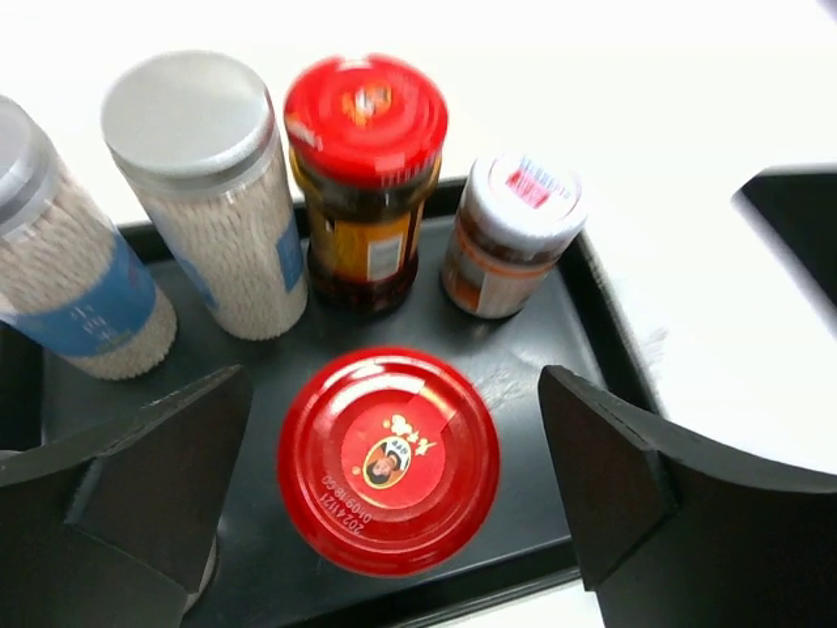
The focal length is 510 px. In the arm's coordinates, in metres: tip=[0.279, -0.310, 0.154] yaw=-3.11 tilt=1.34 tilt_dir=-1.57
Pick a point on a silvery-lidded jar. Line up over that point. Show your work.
Silvery-lidded jar: pixel (190, 131)
Spot straight below the gripper: (390, 384)
Error right in the picture ≈ -0.070 m
Error up in the picture ≈ 0.081 m
Picture right, in the arm's axes = (cos(yaw), sin(yaw)) = (cos(-3.11), sin(-3.11)) = (-1.000, -0.032)
Picture up, in the arm's axes = (-sin(yaw), cos(yaw)) = (0.032, -1.000)
Move = error right * picture right + error up * picture up = -0.070 * (-1.000, -0.032) + 0.081 * (0.032, -1.000) = (0.073, -0.079) m
Goal = tip + move = (0.279, -0.310) + (0.073, -0.079) = (0.352, -0.389) m
Length of the move = sqrt(0.073^2 + (-0.079)^2) = 0.108 m
Lined up before moving (within 0.02 m)? 0.108 >= 0.02, so no
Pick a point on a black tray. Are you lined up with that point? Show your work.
Black tray: pixel (271, 582)
Spot straight below the gripper: (390, 384)
Error right in the picture ≈ -0.045 m
Error up in the picture ≈ -0.058 m
Picture right, in the arm's axes = (cos(yaw), sin(yaw)) = (cos(-3.11), sin(-3.11)) = (-1.000, -0.032)
Picture up, in the arm's axes = (-sin(yaw), cos(yaw)) = (0.032, -1.000)
Move = error right * picture right + error up * picture up = -0.045 * (-1.000, -0.032) + (-0.058) * (0.032, -1.000) = (0.043, 0.059) m
Goal = tip + move = (0.279, -0.310) + (0.043, 0.059) = (0.322, -0.251) m
Length of the move = sqrt(0.043^2 + 0.059^2) = 0.073 m
Lined up (within 0.02 m)? 0.073 >= 0.02, so no
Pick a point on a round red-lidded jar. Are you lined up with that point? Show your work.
Round red-lidded jar: pixel (387, 465)
Spot straight below the gripper: (390, 384)
Error right in the picture ≈ 0.000 m
Error up in the picture ≈ -0.024 m
Picture right, in the arm's axes = (cos(yaw), sin(yaw)) = (cos(-3.11), sin(-3.11)) = (-1.000, -0.032)
Picture up, in the arm's axes = (-sin(yaw), cos(yaw)) = (0.032, -1.000)
Move = error right * picture right + error up * picture up = 0.000 * (-1.000, -0.032) + (-0.024) * (0.032, -1.000) = (-0.001, 0.024) m
Goal = tip + move = (0.279, -0.310) + (-0.001, 0.024) = (0.278, -0.286) m
Length of the move = sqrt((-0.001)^2 + 0.024^2) = 0.024 m
Lined up (within 0.02 m)? 0.024 >= 0.02, so no
